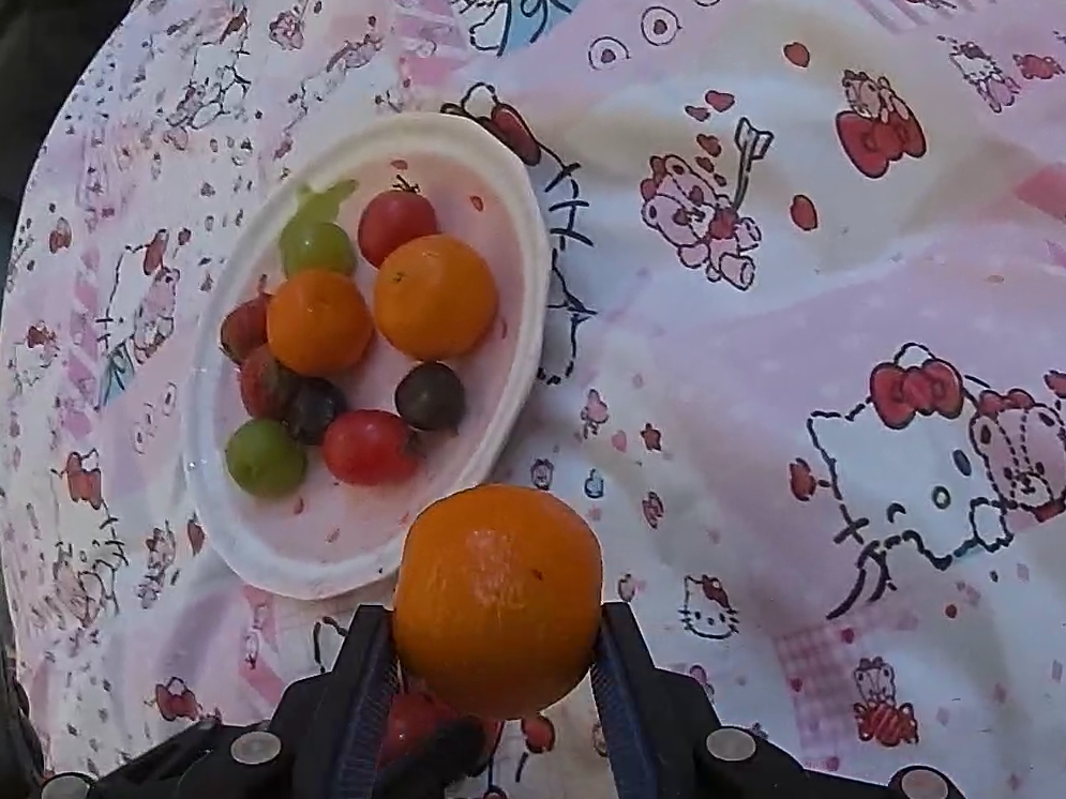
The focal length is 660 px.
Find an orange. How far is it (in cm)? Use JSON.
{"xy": [498, 596], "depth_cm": 10.5}
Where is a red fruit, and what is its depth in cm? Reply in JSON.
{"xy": [398, 214], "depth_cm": 24.2}
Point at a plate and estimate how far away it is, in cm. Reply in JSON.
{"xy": [332, 538], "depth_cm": 24.9}
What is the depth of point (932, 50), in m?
0.125
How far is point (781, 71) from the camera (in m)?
0.158
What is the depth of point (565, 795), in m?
0.170
